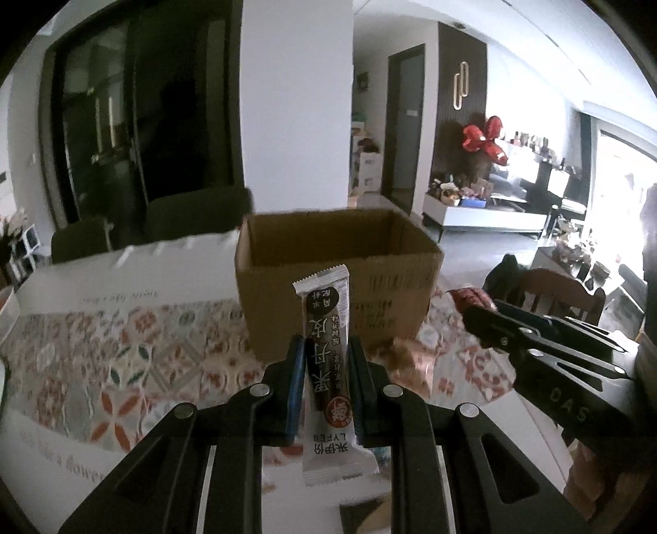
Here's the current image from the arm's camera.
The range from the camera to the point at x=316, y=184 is 136.5 centimetres.
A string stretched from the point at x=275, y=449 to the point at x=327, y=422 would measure 17.9 centimetres.
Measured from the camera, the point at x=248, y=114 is 105.4 centimetres away.
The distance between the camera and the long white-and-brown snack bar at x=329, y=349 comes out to 11.5 centimetres.
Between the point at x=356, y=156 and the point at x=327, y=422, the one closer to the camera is the point at x=327, y=422.
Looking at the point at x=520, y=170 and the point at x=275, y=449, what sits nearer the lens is the point at x=275, y=449.
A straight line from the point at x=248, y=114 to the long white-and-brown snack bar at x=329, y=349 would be 134.4 centimetres long.
